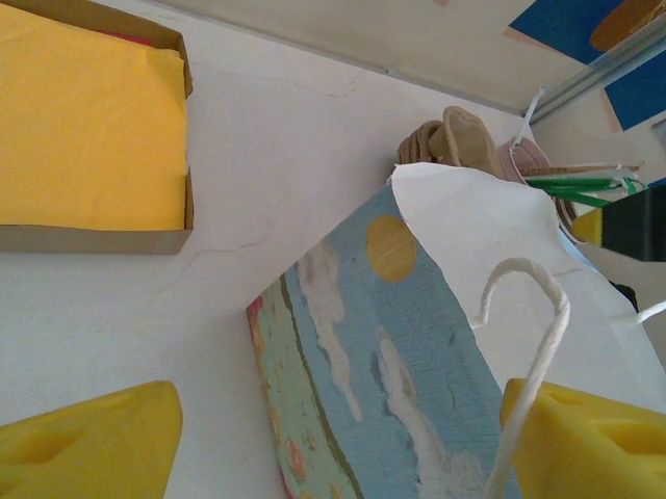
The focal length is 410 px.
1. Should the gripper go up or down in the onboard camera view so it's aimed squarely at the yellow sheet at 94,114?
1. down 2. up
2
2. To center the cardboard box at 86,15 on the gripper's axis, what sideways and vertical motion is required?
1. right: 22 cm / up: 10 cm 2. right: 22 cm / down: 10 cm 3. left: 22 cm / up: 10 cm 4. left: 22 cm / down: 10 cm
3
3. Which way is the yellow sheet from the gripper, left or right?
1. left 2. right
1
